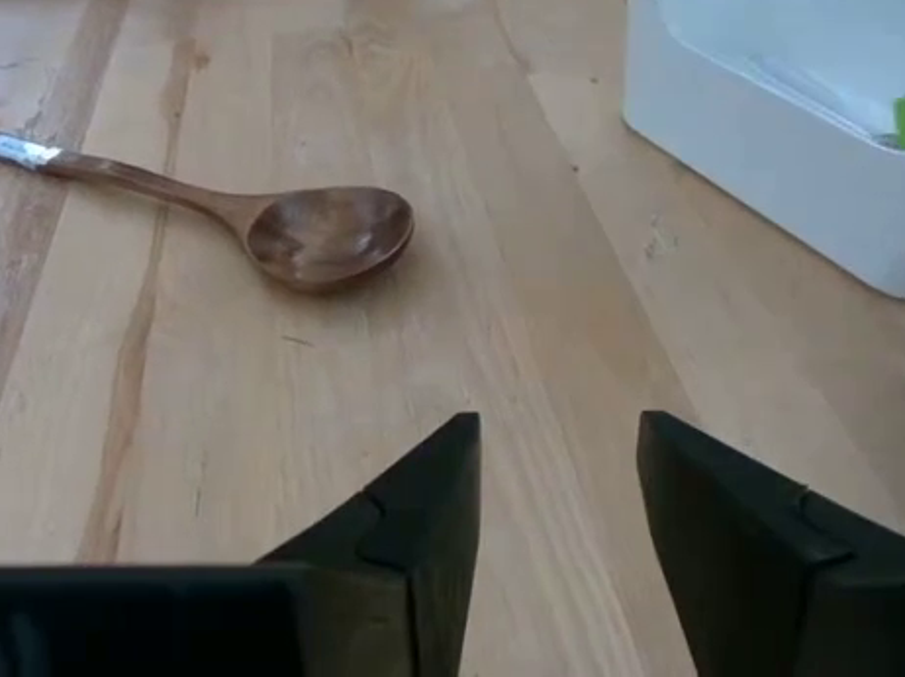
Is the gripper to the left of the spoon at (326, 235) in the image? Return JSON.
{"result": false}
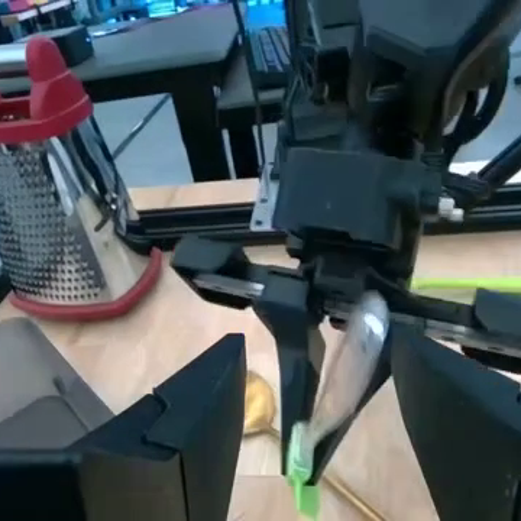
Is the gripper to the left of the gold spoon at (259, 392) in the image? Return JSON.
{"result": false}
